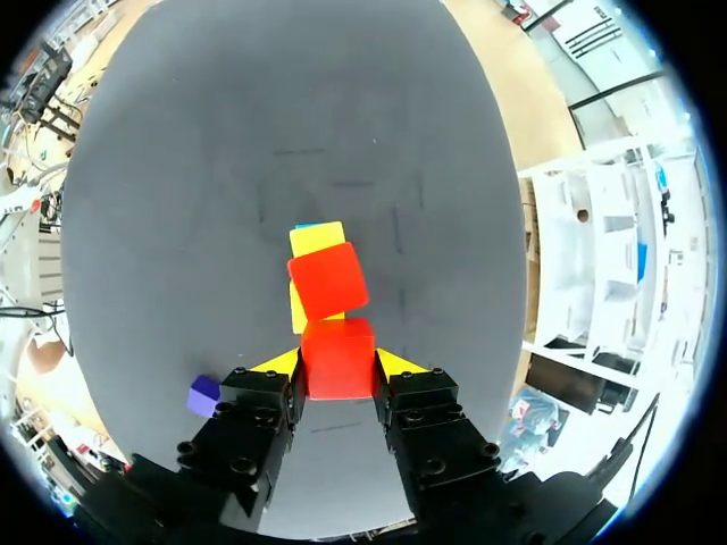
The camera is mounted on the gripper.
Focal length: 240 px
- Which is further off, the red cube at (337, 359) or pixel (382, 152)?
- pixel (382, 152)
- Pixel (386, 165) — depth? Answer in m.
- 0.230 metres
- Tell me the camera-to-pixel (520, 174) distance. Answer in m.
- 1.113 metres
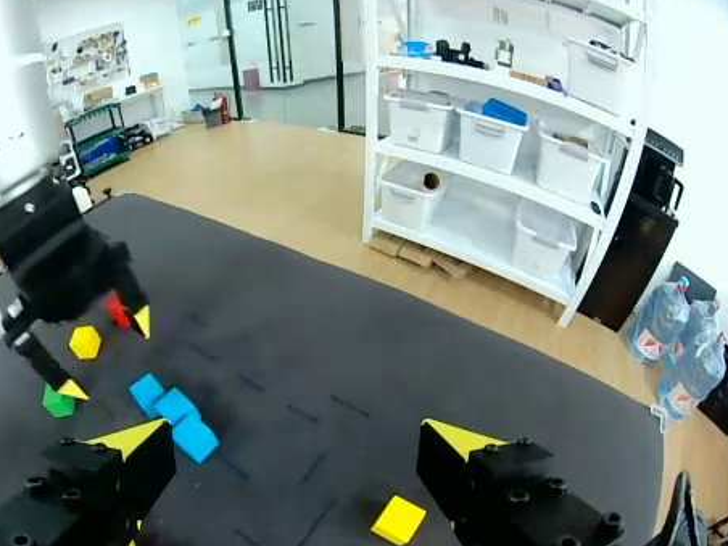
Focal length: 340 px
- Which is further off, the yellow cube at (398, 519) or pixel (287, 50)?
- pixel (287, 50)
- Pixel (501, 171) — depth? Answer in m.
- 1.227 metres
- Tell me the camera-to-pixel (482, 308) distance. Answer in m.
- 1.397 metres
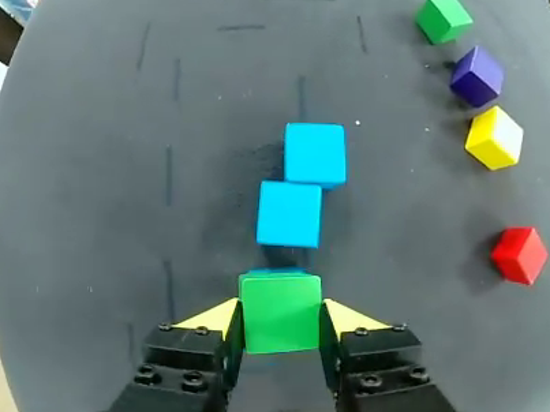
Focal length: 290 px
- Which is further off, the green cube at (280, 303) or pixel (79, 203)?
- pixel (79, 203)
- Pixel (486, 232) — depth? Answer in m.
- 0.167 metres
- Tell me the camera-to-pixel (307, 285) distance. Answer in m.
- 0.104 metres
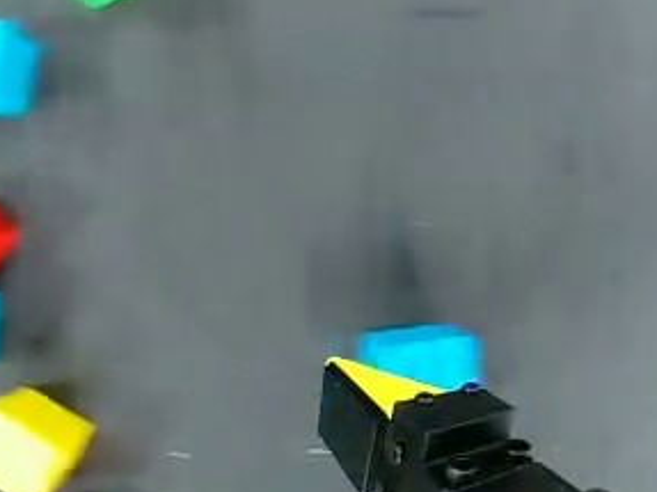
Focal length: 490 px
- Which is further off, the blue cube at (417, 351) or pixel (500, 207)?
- pixel (500, 207)
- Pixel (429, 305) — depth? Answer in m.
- 0.166 metres
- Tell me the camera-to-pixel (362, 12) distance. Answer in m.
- 0.169 metres
